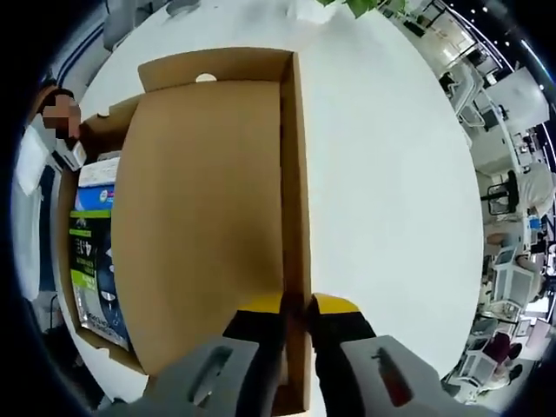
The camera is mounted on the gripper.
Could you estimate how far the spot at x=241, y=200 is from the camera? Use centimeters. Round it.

14 centimeters

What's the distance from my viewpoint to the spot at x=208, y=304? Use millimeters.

131 millimeters

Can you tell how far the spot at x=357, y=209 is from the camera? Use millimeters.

183 millimeters

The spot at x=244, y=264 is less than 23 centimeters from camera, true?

yes

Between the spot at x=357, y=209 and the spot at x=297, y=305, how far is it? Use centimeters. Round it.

12 centimeters

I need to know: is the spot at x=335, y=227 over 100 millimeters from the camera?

yes

